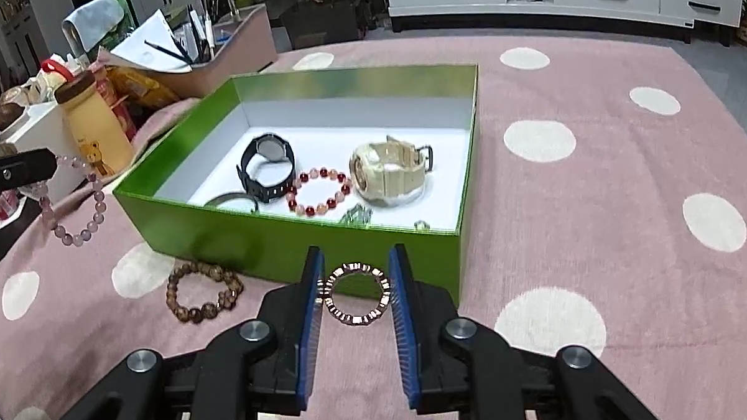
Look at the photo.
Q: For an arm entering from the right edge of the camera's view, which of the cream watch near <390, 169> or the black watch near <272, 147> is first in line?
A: the cream watch
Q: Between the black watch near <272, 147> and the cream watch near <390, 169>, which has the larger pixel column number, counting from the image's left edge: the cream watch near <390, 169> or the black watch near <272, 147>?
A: the cream watch
